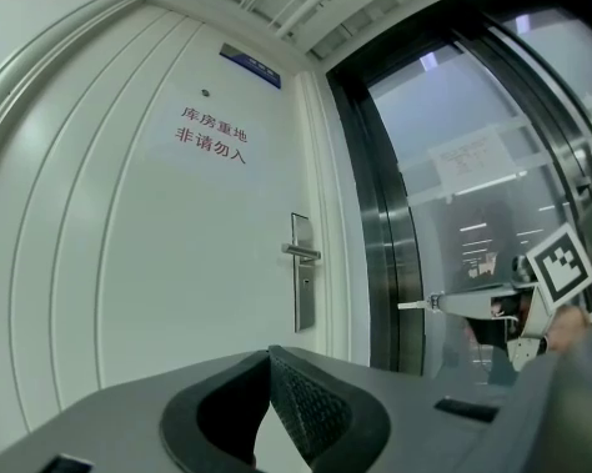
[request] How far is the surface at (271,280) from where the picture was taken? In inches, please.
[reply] About 18in.
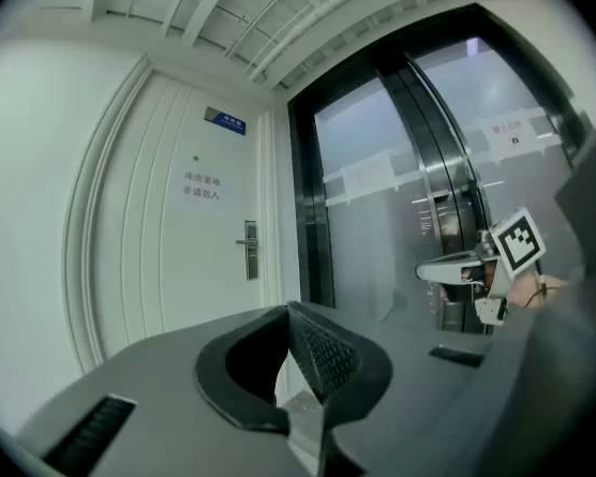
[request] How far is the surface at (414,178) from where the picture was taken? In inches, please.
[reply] About 30in.
